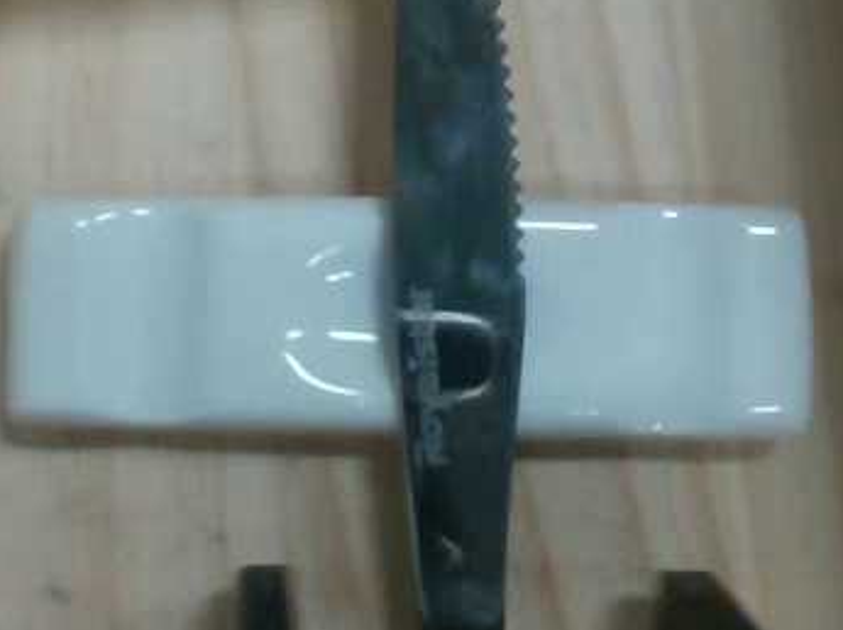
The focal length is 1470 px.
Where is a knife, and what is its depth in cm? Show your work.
Location: (453, 277)
Endpoints: (394, 330), (524, 330)
Size in the image = 524 - 394 = 130 px
Physical size ~ 1.7 cm
Distance from the camera = focal length * physical size / size in the image = 1470 * 1.7 / 130 = 19.2 cm
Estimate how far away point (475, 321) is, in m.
0.200
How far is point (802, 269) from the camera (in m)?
0.208
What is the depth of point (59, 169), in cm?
21.5
